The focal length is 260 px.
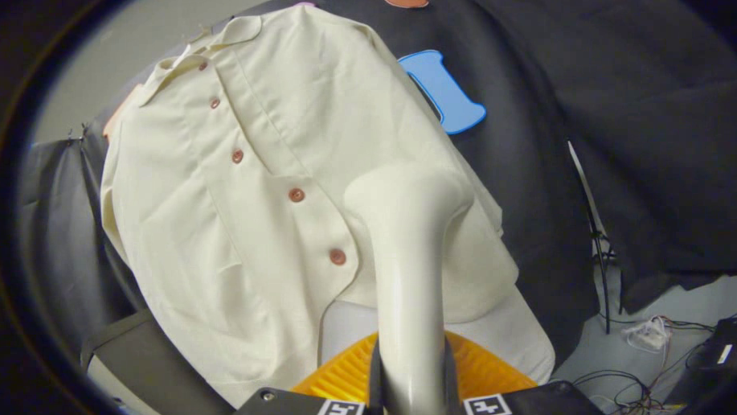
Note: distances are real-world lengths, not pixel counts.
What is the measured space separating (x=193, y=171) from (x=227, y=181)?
55mm

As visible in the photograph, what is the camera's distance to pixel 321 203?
240 mm

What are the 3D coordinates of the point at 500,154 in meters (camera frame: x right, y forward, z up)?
(0.345, 0.628, 0.168)

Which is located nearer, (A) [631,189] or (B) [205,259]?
(B) [205,259]

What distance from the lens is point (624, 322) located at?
0.774m

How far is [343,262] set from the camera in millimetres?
225

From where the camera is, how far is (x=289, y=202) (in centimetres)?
23.9

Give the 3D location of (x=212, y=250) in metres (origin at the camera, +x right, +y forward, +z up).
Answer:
(-0.157, 0.226, -0.045)

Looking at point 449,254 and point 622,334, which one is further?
point 622,334

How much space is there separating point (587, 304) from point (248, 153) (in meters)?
1.392

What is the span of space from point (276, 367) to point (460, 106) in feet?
2.416

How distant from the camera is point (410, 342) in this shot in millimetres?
106

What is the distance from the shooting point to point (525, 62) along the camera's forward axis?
1.994 feet

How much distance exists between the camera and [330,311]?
0.221 metres

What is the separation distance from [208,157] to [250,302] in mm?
175

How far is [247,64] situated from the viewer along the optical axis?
0.268 metres

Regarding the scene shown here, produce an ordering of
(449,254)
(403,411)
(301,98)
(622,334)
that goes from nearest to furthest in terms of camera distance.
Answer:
1. (403,411)
2. (449,254)
3. (301,98)
4. (622,334)
